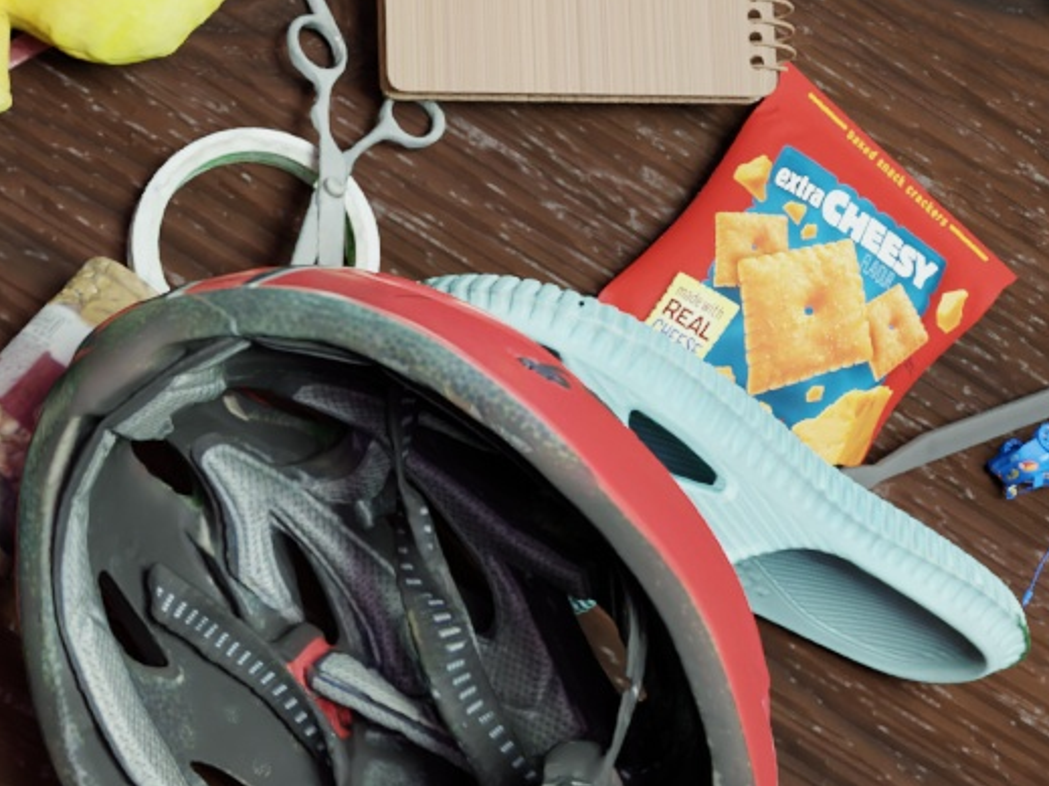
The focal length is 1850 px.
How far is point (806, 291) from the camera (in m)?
0.726
